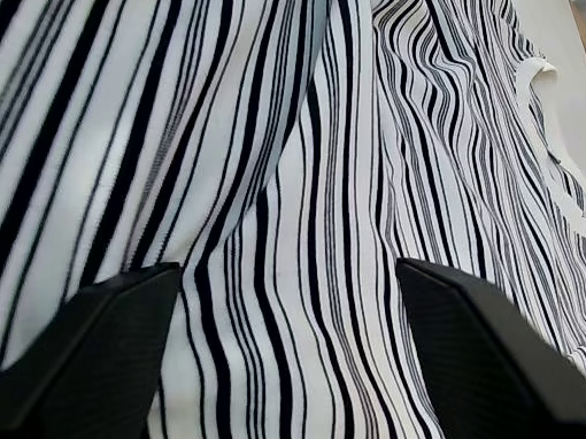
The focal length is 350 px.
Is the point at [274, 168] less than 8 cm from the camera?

Nope

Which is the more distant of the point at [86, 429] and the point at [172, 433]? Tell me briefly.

the point at [172, 433]

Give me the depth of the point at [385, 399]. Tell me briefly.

13.0 cm, roughly.

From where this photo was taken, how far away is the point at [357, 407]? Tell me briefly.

Maybe 12.3 cm.

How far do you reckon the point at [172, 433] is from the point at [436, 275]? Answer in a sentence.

My estimate is 8.2 cm.

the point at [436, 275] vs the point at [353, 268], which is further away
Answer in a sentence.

The point at [353, 268] lies farther out.

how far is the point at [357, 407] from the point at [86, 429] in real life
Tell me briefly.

Best guess: 9.1 cm.

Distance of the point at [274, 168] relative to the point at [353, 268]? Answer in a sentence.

My estimate is 4.8 cm.

